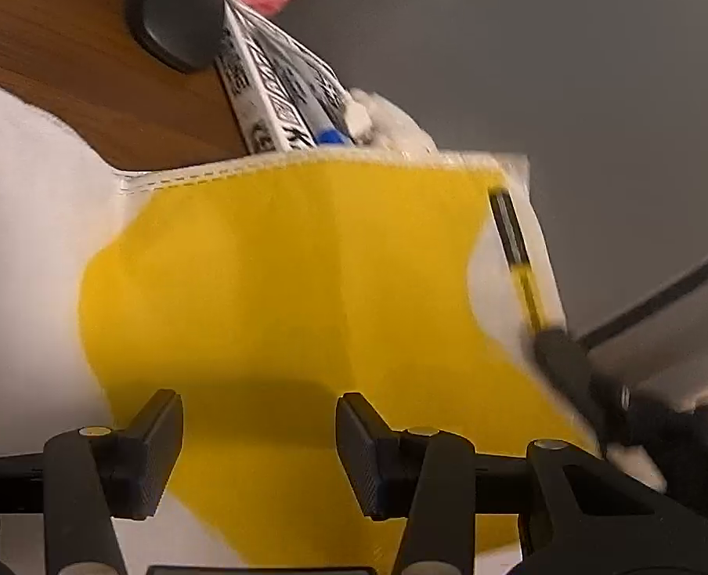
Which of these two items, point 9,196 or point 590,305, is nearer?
point 9,196

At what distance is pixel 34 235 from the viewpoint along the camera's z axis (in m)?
0.15

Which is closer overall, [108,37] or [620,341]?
[108,37]

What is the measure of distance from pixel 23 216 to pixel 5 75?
66 mm

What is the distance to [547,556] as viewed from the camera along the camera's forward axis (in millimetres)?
68

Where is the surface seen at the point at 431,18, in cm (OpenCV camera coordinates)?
(6.4, -19.9, 40.2)

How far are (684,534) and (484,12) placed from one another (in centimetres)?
39.2

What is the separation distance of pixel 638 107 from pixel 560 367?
23.1 cm

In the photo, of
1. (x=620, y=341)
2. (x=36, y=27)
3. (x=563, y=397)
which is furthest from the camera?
(x=620, y=341)

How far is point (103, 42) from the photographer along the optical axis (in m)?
0.24

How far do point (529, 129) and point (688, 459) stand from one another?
252mm

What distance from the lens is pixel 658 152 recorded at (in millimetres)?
315

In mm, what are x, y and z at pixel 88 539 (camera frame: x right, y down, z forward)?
(-33, 33, 64)

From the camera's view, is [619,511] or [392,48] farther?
[392,48]

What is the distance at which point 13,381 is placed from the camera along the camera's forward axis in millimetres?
127

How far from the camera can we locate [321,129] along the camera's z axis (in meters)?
0.30

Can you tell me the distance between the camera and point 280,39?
0.34m

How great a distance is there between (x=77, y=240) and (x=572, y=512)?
0.494ft

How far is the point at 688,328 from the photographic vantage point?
0.985 feet

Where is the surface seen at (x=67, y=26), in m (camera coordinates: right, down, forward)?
(-0.124, -0.117, 0.218)

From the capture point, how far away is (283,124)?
28.7cm

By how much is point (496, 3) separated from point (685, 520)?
15.31 inches

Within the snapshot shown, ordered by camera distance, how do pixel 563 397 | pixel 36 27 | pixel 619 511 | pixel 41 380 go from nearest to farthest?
pixel 619 511, pixel 41 380, pixel 563 397, pixel 36 27
